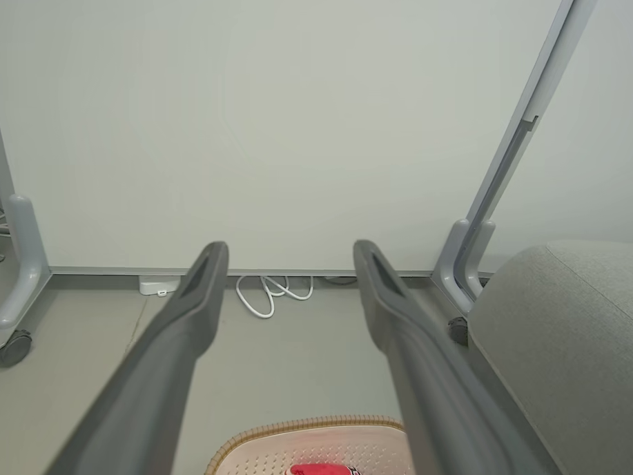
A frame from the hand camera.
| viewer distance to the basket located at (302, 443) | 437 mm |
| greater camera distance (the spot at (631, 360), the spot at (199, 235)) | the spot at (199, 235) |
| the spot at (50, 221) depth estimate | 620 mm |
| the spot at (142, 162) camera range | 598 mm |
